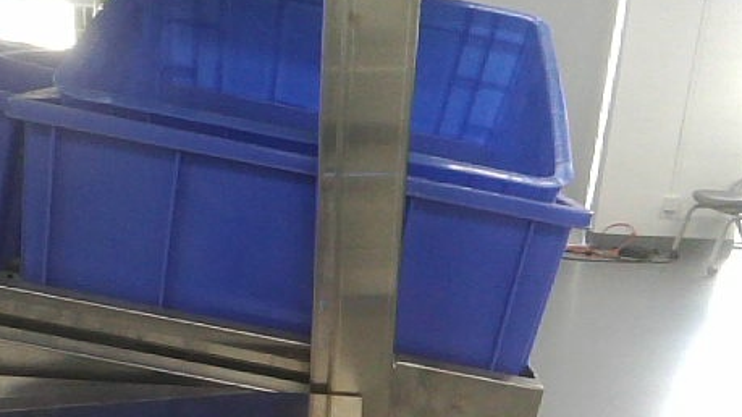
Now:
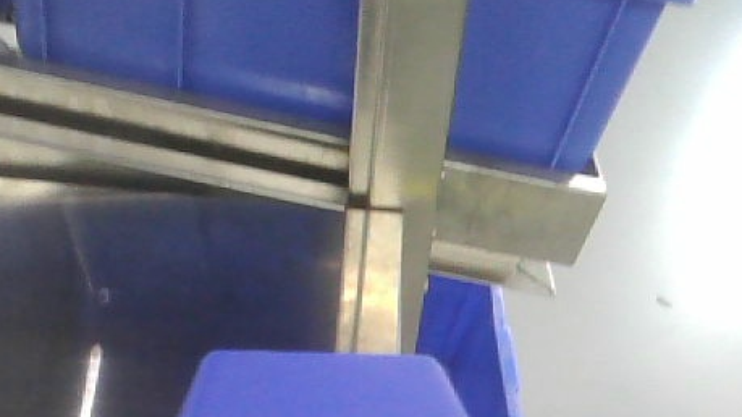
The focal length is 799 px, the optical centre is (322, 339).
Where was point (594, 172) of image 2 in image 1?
[530, 374]
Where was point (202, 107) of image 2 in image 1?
[180, 318]
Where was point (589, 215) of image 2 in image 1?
[531, 407]
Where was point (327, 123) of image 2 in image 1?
[290, 332]
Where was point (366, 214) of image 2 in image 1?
[327, 397]
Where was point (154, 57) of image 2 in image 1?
[139, 280]
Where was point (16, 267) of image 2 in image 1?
out of view
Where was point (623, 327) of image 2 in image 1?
out of view
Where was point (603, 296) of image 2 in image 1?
out of view
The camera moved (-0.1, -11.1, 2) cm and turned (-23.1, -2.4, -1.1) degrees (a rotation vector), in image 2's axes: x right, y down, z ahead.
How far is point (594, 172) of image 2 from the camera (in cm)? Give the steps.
Match in image 1: (530, 374)
Lens distortion: small
Without the rotation = (530, 374) rotated by (23.1, 2.4, 1.1) degrees = (584, 42)
Parallax in y = 42 - 172 = -130 px
Pixels from centre = 42 - 339 = -297 px
Depth = (focal length * move down - pixels from centre * move ahead) / parallax = (799 * (-11.1) - (-297) * 2) / (-130) = (-8868.9 - (-594)) / (-130) = -8274.9 / (-130) = 63.7 cm
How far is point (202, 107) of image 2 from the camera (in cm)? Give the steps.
Match in image 1: (180, 318)
Lens distortion: small
Without the rotation = (180, 318) rotated by (23.1, 2.4, 1.1) degrees = (206, -28)
Parallax in y = -28 - 107 = -135 px
Pixels from centre = -28 - 339 = -367 px
Depth = (focal length * move down - pixels from centre * move ahead) / parallax = (799 * (-11.1) - (-367) * 2) / (-135) = (-8868.9 - (-734)) / (-135) = -8134.9 / (-135) = 60.3 cm
